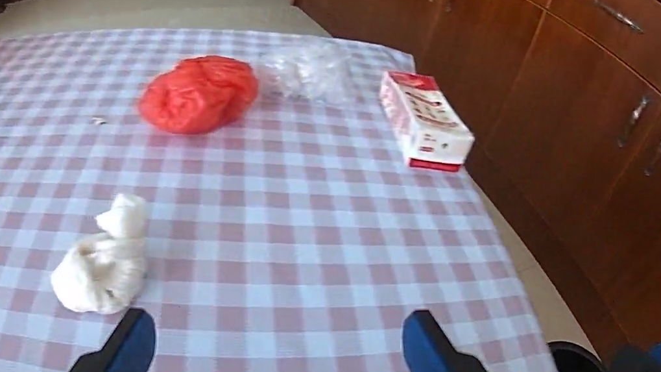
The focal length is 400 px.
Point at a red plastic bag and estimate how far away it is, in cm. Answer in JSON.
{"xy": [208, 91], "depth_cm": 26.8}
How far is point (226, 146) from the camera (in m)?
0.296
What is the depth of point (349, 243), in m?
0.242
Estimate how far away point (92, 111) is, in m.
0.316
